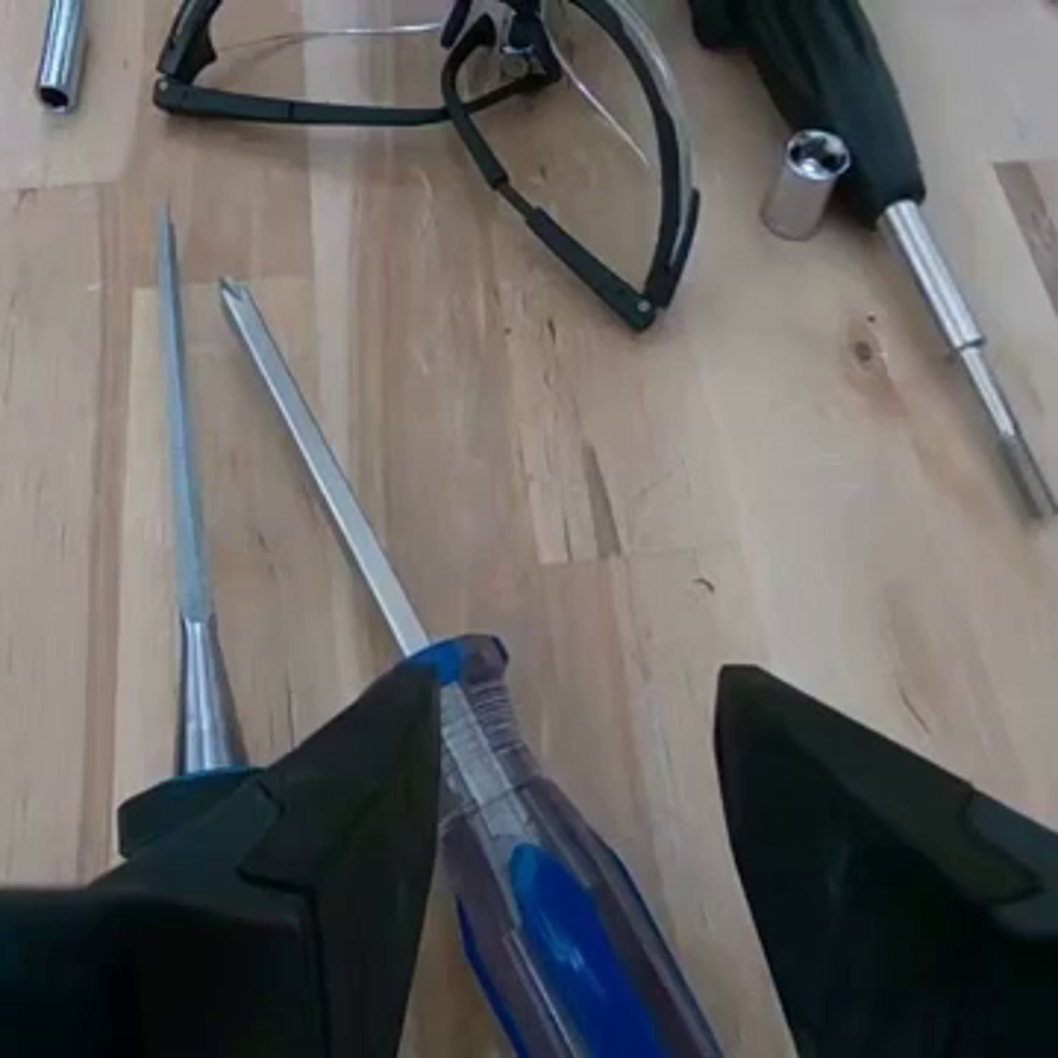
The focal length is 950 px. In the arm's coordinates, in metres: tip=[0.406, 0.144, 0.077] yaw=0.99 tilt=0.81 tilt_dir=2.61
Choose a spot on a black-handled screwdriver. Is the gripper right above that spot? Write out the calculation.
Black-handled screwdriver: at (812, 45)
Going straight down, the gripper lands at: (571, 793)
Offset right in the picture ≈ 0.067 m
Offset up in the picture ≈ 0.185 m
Picture right, in the arm's axes = (cos(yaw), sin(yaw)) = (cos(0.99), sin(0.99)) = (0.549, 0.836)
Picture up, in the arm's axes = (-sin(yaw), cos(yaw)) = (-0.836, 0.549)
Move = offset right × picture right + offset up × picture up = 0.067 × (0.549, 0.836) + 0.185 × (-0.836, 0.549) = (-0.118, 0.158) m
Goal = tip + move = (0.406, 0.144) + (-0.118, 0.158) = (0.288, 0.302) m
Length of the move = √((-0.118)² + 0.158²) = 0.197 m
Lined up (within 0.02 m)? 0.197 ≥ 0.02, so no
